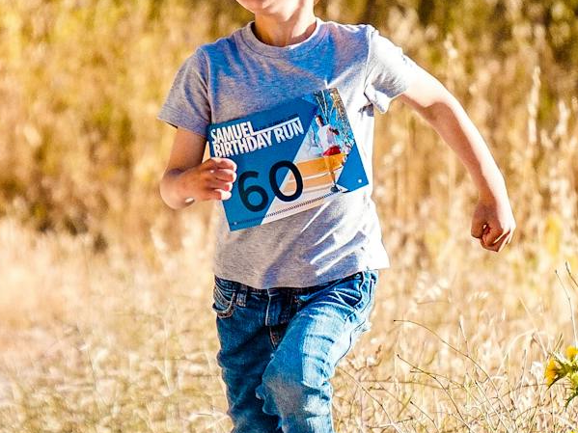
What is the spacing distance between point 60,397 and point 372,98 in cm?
571

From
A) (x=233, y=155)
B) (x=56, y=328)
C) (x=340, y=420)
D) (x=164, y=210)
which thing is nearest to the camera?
(x=233, y=155)

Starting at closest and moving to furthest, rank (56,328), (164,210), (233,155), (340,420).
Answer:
(233,155)
(340,420)
(56,328)
(164,210)

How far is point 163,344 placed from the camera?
47.9 ft

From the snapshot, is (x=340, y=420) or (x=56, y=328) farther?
(x=56, y=328)

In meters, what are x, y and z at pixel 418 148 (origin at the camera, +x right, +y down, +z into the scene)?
(0.84, -0.45, 26.35)

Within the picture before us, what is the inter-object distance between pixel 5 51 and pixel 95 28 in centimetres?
109

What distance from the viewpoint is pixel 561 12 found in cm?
3053

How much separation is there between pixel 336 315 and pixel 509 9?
2250 cm

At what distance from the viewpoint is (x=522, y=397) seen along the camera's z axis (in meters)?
10.8

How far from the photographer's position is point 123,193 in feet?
98.2

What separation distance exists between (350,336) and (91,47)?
75.4 ft

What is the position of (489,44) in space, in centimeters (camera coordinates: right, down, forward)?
(150, -129, 3035)

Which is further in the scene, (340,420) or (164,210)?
(164,210)

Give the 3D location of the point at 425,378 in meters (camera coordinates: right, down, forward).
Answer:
(0.39, 0.46, 11.59)

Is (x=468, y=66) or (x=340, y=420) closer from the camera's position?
(x=340, y=420)

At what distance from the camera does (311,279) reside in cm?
892

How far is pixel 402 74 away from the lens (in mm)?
9246

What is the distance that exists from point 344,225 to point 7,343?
496 inches

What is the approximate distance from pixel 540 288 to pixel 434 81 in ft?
21.3

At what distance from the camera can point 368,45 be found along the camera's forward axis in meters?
9.16

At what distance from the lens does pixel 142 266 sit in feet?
59.0

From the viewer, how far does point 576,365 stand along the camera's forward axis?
26.3 feet
